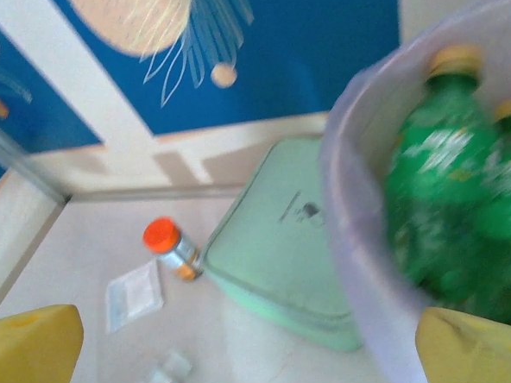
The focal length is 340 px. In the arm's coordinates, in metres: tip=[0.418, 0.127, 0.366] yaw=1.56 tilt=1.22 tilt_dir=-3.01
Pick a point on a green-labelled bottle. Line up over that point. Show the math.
Green-labelled bottle: pixel (446, 154)
Spot straight below the gripper: below the image
Error right in the image: about 0.094 m
Error up in the image: about 0.112 m
Image right, in the arm's axes = (cos(yaw), sin(yaw)) = (cos(1.56), sin(1.56)) = (0.011, 1.000)
Image up, in the arm's axes = (-sin(yaw), cos(yaw)) = (-1.000, 0.011)
Move = error right * image right + error up * image up = 0.094 * (0.011, 1.000) + 0.112 * (-1.000, 0.011) = (-0.111, 0.095) m
New position = tip + move = (0.418, 0.127) + (-0.111, 0.095) = (0.307, 0.222) m
Length of the move = sqrt((-0.111)^2 + 0.095^2) = 0.146 m
Lined up before the move (within 0.02 m)? 0.146 >= 0.02, so no
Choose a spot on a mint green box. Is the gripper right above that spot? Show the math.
Mint green box: pixel (266, 254)
Spot straight below the gripper: below the image
Error right in the image: about -0.071 m
Error up in the image: about 0.192 m
Image right, in the arm's axes = (cos(yaw), sin(yaw)) = (cos(1.56), sin(1.56)) = (0.011, 1.000)
Image up, in the arm's axes = (-sin(yaw), cos(yaw)) = (-1.000, 0.011)
Move = error right * image right + error up * image up = -0.071 * (0.011, 1.000) + 0.192 * (-1.000, 0.011) = (-0.193, -0.069) m
New position = tip + move = (0.418, 0.127) + (-0.193, -0.069) = (0.225, 0.058) m
Length of the move = sqrt((-0.193)^2 + (-0.069)^2) = 0.205 m
Lined up (within 0.02 m)? 0.205 >= 0.02, so no
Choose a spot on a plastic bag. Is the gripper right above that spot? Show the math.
Plastic bag: pixel (368, 115)
Spot straight below the gripper: below the image
Error right in the image: about 0.059 m
Error up in the image: about 0.150 m
Image right, in the arm's axes = (cos(yaw), sin(yaw)) = (cos(1.56), sin(1.56)) = (0.011, 1.000)
Image up, in the arm's axes = (-sin(yaw), cos(yaw)) = (-1.000, 0.011)
Move = error right * image right + error up * image up = 0.059 * (0.011, 1.000) + 0.150 * (-1.000, 0.011) = (-0.149, 0.061) m
New position = tip + move = (0.418, 0.127) + (-0.149, 0.061) = (0.269, 0.188) m
Length of the move = sqrt((-0.149)^2 + 0.061^2) = 0.161 m
Lined up (within 0.02 m)? 0.161 >= 0.02, so no
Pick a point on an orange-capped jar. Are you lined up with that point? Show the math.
Orange-capped jar: pixel (164, 238)
Spot straight below the gripper: below the image
Error right in the image: about -0.215 m
Error up in the image: about 0.238 m
Image right, in the arm's axes = (cos(yaw), sin(yaw)) = (cos(1.56), sin(1.56)) = (0.011, 1.000)
Image up, in the arm's axes = (-sin(yaw), cos(yaw)) = (-1.000, 0.011)
Move = error right * image right + error up * image up = -0.215 * (0.011, 1.000) + 0.238 * (-1.000, 0.011) = (-0.240, -0.212) m
New position = tip + move = (0.418, 0.127) + (-0.240, -0.212) = (0.178, -0.085) m
Length of the move = sqrt((-0.240)^2 + (-0.212)^2) = 0.320 m
Lined up (within 0.02 m)? 0.320 >= 0.02, so no
